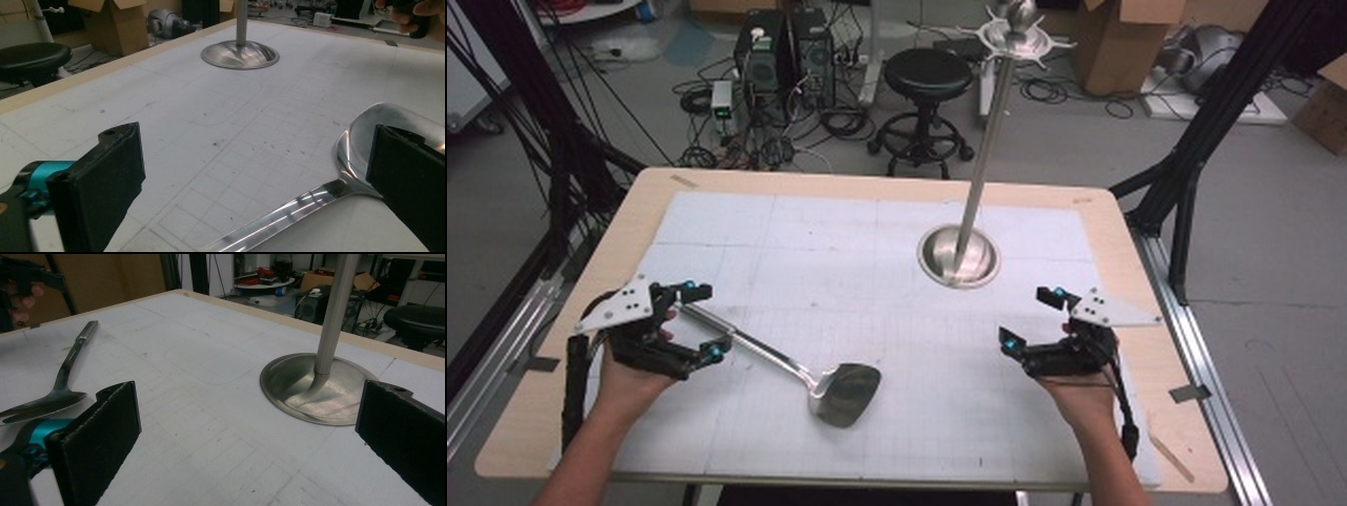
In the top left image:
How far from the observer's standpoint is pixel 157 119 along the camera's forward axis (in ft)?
0.98

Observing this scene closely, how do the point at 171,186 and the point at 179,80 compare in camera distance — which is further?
the point at 179,80

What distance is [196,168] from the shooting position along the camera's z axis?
0.23m

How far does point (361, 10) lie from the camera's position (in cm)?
297.3

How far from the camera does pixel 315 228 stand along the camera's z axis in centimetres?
18.2

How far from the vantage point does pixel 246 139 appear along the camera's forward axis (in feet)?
0.88

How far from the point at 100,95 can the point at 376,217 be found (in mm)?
345

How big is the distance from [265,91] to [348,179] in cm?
17.7

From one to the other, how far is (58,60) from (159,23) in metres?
1.57

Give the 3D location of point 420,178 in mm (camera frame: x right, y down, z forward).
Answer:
(58, 16, 72)

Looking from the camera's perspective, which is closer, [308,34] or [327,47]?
[327,47]

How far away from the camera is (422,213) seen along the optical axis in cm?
7.1

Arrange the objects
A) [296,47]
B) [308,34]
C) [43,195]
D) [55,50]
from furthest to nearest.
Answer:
1. [55,50]
2. [308,34]
3. [296,47]
4. [43,195]

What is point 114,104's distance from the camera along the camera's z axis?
0.33 m

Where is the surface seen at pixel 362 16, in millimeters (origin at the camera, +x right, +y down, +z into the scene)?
(1767, -1381, 3069)

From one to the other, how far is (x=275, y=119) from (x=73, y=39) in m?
2.55

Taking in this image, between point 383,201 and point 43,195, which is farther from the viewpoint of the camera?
point 383,201

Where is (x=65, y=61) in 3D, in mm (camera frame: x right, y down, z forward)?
(-673, -275, 1084)

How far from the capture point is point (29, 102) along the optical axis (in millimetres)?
331

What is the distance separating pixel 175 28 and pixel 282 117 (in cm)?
241.5

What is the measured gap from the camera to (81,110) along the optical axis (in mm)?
314

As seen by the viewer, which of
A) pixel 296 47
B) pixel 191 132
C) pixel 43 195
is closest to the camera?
pixel 43 195

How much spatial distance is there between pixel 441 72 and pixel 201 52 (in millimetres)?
433
